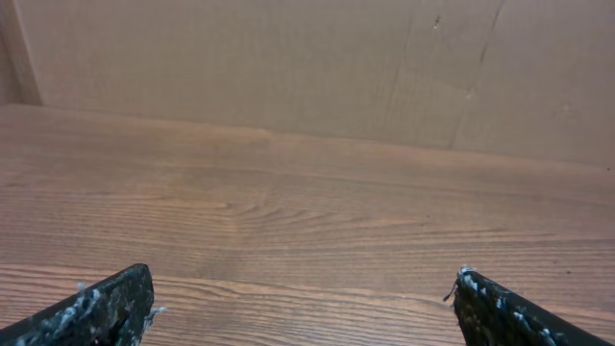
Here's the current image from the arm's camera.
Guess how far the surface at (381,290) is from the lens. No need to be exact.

Roughly 31 cm from the viewpoint.

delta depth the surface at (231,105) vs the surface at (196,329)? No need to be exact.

The surface at (231,105) sits 35 cm further back.

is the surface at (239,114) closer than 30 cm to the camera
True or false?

False.

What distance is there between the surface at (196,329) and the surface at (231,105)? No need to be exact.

Looks like 44 cm.

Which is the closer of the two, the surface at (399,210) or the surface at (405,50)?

The surface at (399,210), it seems.

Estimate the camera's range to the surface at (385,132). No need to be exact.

62 cm, roughly.

